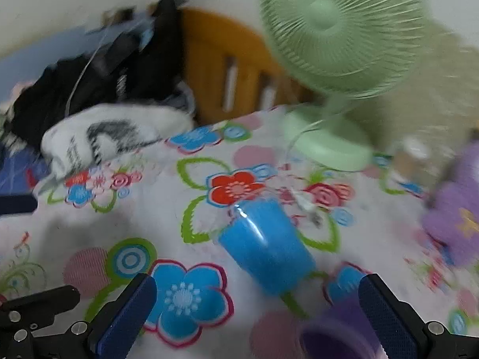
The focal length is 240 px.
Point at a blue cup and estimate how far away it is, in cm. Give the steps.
Pixel: (262, 240)
Opposite edges: (240, 267), (291, 222)
Apparent span = √((291 - 240)² + (267 - 222)²) = 68 px
Real span ≈ 5.8 cm
Depth = focal length × real span / apparent span = 240 × 5.8 / 68 = 20.5 cm
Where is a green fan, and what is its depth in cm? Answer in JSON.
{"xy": [343, 12], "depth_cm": 17.8}
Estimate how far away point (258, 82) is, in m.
0.569
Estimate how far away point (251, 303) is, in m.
0.215
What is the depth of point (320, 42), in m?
0.218
